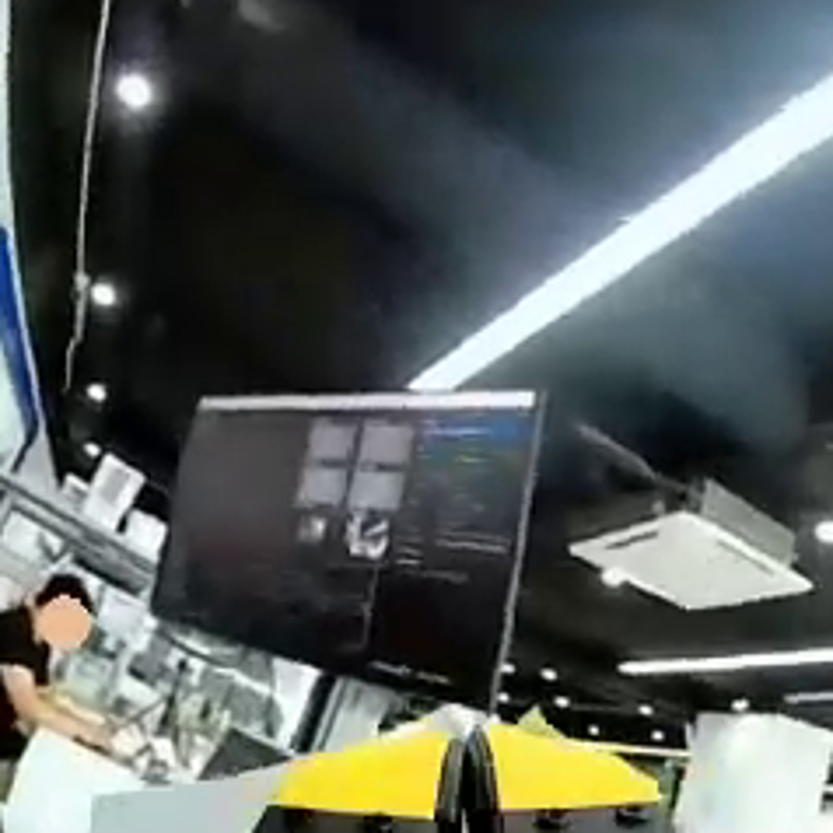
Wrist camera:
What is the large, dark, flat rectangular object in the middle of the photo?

A display screen

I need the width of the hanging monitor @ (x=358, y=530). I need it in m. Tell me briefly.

roughly 0.348 meters

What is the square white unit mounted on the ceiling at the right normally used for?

Cooling or heating the room

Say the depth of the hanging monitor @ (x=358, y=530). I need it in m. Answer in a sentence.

It's 0.882 meters away.

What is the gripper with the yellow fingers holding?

It doesn't appear to be holding anything.

